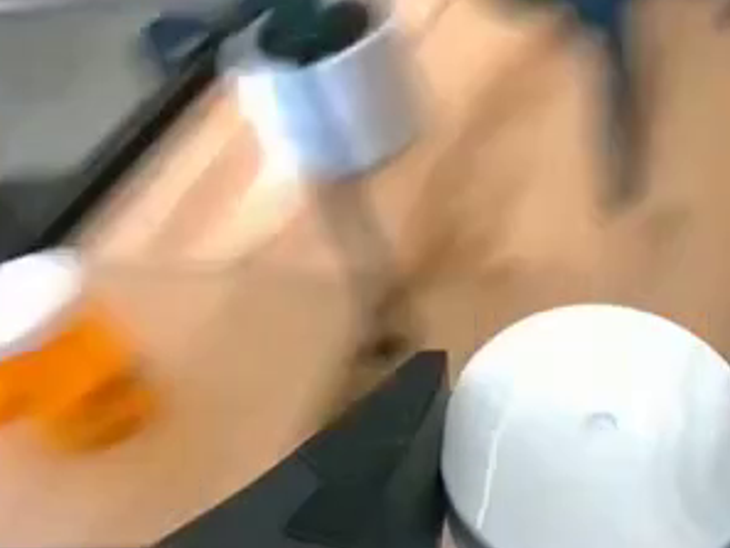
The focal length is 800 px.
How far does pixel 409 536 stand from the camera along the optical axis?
8.0 cm

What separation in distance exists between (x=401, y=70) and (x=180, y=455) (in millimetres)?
254

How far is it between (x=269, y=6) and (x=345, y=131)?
7.8 cm

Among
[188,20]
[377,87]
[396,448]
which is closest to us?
[396,448]

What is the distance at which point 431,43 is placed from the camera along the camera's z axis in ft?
1.836

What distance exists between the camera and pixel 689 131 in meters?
0.411

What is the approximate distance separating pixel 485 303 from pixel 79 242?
267 mm

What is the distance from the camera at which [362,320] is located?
1.082ft

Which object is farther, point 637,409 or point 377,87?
point 377,87

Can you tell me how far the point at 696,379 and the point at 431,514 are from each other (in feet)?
0.112

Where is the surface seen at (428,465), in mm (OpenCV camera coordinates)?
(7, 21, 86)

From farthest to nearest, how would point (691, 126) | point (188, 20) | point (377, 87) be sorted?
point (188, 20), point (377, 87), point (691, 126)

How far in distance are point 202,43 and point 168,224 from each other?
182 mm

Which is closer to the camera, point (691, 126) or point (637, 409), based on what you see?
point (637, 409)

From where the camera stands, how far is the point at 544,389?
9.1 cm

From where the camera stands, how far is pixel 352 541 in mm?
64

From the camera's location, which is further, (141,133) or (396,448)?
(141,133)

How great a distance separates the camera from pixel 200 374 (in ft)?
1.106

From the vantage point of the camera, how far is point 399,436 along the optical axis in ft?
0.266

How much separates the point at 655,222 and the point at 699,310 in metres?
0.061

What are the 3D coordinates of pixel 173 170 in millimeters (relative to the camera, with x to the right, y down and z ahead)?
(-119, -67, 543)

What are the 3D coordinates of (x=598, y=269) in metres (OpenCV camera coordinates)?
(0.111, -0.002, 0.366)

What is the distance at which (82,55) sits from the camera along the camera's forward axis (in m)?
2.895
